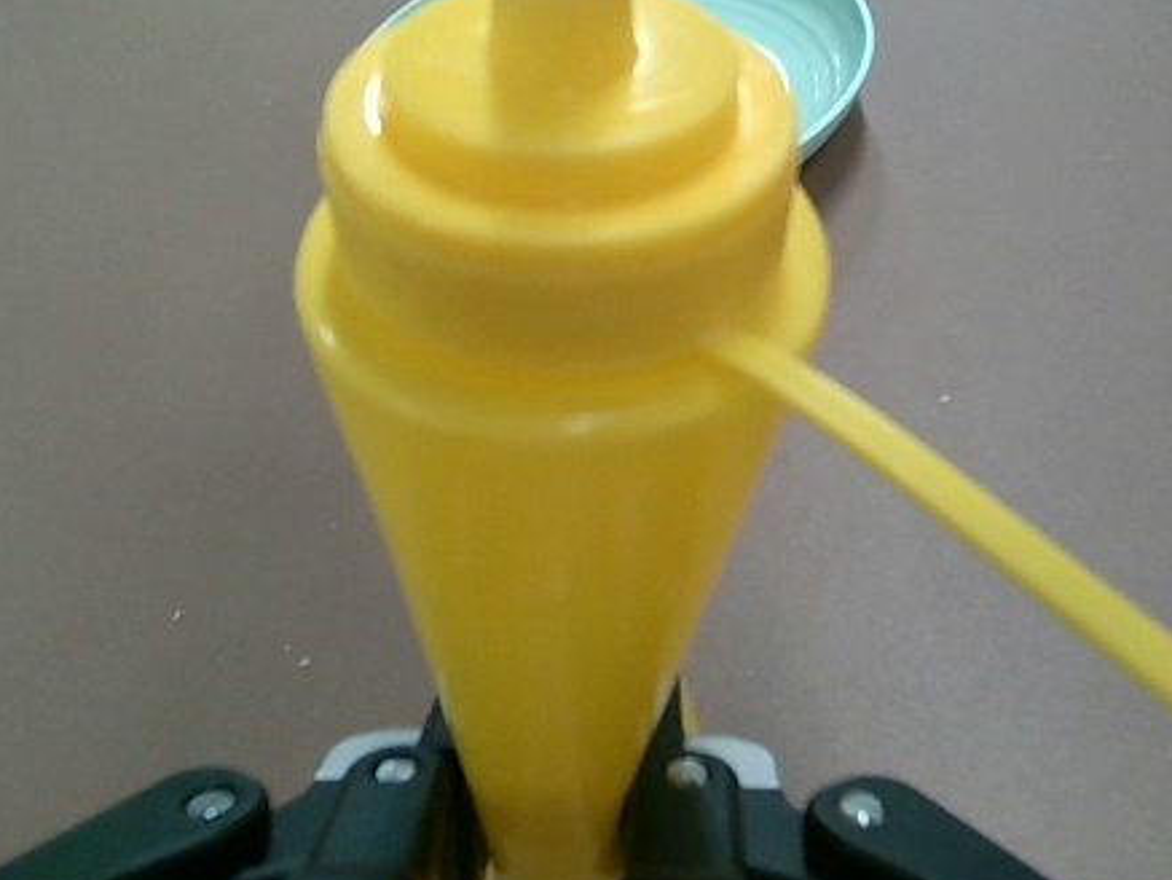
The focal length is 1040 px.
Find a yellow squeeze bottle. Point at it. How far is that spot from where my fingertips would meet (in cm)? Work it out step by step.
Where the fingertips would meet: at (573, 699), depth ≈ 16.4 cm
Yellow squeeze bottle: at (561, 202), depth ≈ 6.4 cm
Ahead = object depth - fingertip depth = 6.4 - 16.4 = -10.0 cm
Right of the fingertips ≈ 0.6 cm
Down from the fingertips ≈ -6.7 cm
Total distance = √(ahead² + right² + down²) = √((-10.0)² + 0.6² + (-6.7)²) = 12.1 cm
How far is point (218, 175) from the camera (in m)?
0.406
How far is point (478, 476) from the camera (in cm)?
7.1
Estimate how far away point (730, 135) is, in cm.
6.8
